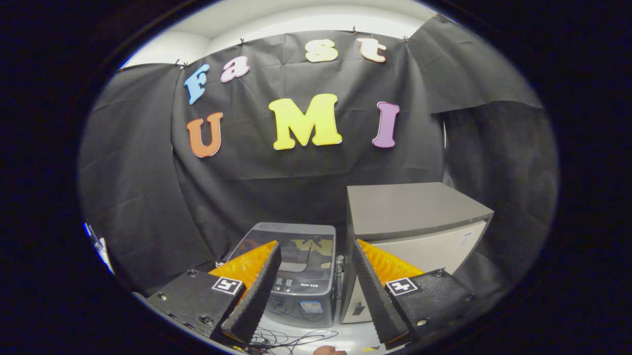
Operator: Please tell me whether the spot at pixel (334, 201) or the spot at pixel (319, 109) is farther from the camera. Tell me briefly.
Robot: The spot at pixel (334, 201).
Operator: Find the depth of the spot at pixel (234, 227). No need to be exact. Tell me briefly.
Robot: 104 cm from the camera.
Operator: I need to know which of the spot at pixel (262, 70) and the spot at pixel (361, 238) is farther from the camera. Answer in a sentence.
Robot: The spot at pixel (262, 70) is the more distant one.
